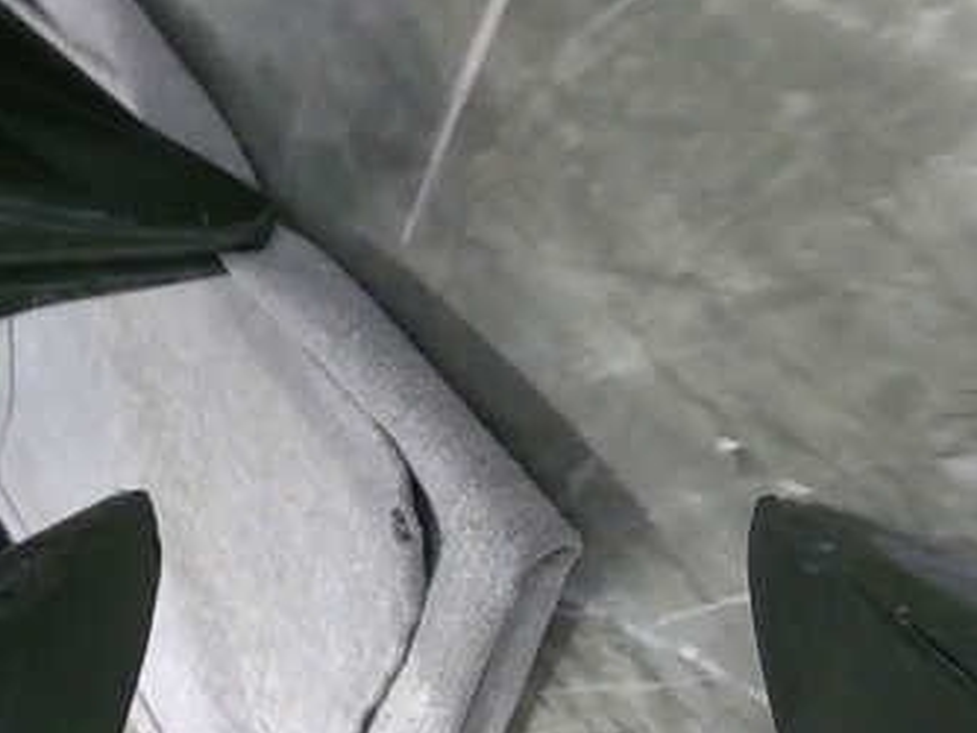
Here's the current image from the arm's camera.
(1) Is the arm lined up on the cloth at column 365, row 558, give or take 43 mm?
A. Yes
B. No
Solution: B
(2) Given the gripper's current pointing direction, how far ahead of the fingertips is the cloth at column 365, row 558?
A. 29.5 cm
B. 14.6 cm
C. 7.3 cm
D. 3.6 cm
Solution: D
